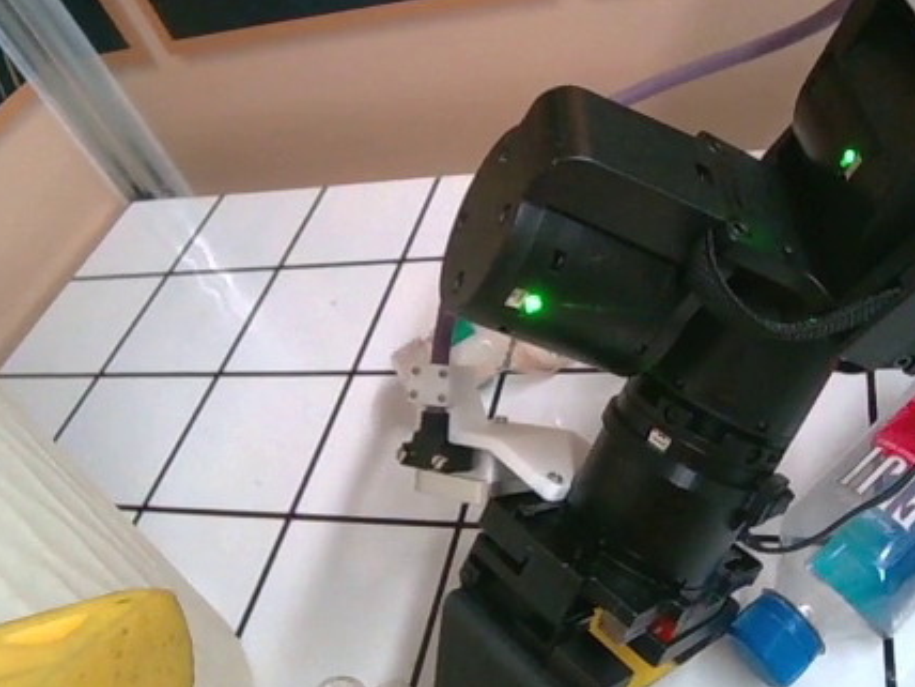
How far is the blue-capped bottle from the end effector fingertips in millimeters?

272

